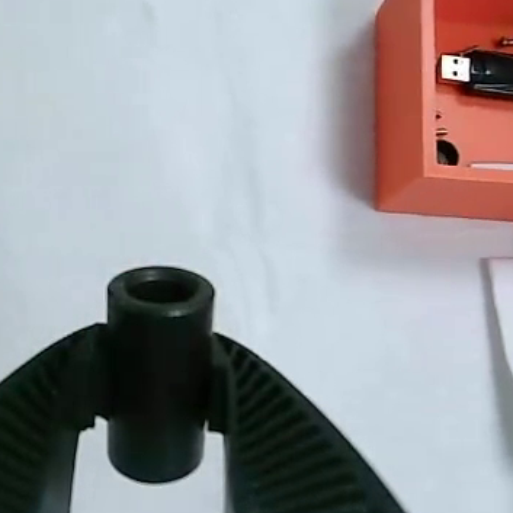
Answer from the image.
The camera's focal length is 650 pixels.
the held sleeve real width: 2.0 centimetres
the held sleeve len: 4.6 centimetres
closest to lens, the USB stick or the held sleeve: The held sleeve
the orange box camera distance: 26.2 centimetres
